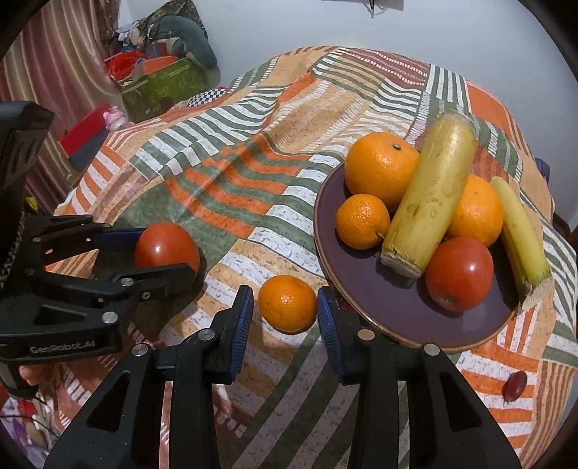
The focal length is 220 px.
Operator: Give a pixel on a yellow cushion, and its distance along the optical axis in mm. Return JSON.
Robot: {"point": null, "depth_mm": null}
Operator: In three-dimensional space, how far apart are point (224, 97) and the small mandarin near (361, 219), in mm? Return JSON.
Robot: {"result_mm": 418}
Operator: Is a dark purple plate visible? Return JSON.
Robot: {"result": true}
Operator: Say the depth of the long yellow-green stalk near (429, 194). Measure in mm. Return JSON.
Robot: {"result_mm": 103}
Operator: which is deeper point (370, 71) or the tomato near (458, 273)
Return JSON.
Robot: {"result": "point (370, 71)"}
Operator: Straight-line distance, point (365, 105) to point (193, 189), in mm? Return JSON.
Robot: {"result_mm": 285}
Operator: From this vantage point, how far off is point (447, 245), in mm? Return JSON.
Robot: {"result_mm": 107}
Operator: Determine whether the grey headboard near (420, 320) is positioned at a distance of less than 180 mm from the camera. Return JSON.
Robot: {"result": null}
